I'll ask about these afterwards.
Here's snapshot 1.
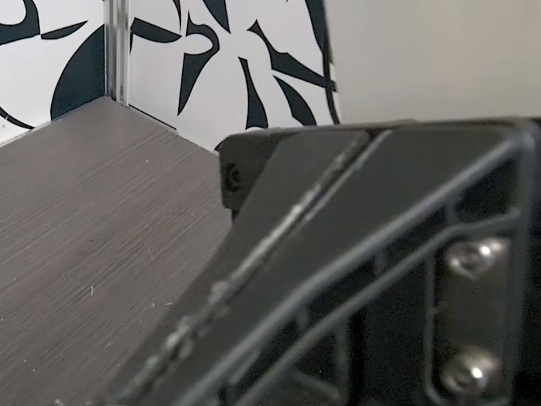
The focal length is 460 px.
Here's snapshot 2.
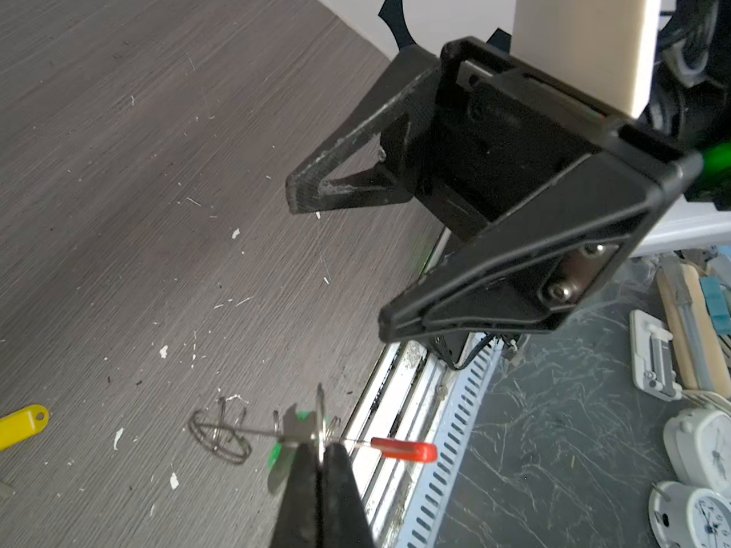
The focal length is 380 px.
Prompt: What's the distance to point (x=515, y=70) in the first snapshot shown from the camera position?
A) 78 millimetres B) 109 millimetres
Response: B) 109 millimetres

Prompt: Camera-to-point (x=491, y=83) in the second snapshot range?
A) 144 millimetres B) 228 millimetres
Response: A) 144 millimetres

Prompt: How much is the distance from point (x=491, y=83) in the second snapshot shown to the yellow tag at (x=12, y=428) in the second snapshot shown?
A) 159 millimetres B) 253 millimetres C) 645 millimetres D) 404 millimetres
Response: D) 404 millimetres

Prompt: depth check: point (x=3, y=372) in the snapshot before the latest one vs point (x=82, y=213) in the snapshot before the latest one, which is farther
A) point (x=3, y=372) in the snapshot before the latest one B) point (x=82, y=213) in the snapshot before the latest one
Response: B) point (x=82, y=213) in the snapshot before the latest one

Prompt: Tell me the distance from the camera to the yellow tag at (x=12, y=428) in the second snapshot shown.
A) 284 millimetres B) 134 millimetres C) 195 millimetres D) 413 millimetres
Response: A) 284 millimetres

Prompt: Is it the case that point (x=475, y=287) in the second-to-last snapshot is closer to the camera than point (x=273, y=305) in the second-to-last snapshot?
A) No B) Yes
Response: A) No

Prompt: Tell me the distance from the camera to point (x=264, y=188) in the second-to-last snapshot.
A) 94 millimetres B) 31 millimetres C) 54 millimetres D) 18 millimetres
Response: A) 94 millimetres

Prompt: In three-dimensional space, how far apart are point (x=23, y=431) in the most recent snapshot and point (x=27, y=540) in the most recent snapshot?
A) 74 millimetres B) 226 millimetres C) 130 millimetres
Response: A) 74 millimetres

